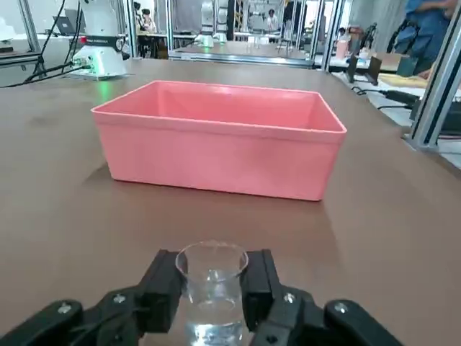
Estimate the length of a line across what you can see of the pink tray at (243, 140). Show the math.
Real size ≈ 30.1 cm
Opposite edges: (97, 125), (339, 148)
Size in the image = √((339 - 97)² + (148 - 125)²) = 243 px
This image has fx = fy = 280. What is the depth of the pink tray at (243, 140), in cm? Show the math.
Depth = focal length × real size / size in the image = 280 × 30.1 / 243 = 34.7 cm
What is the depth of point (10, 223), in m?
0.307
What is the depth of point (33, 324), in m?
0.084
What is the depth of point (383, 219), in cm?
34.9
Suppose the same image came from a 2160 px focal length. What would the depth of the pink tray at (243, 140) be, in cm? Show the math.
Depth = focal length × real size / size in the image = 2160 × 30.1 / 243 = 267.6 cm
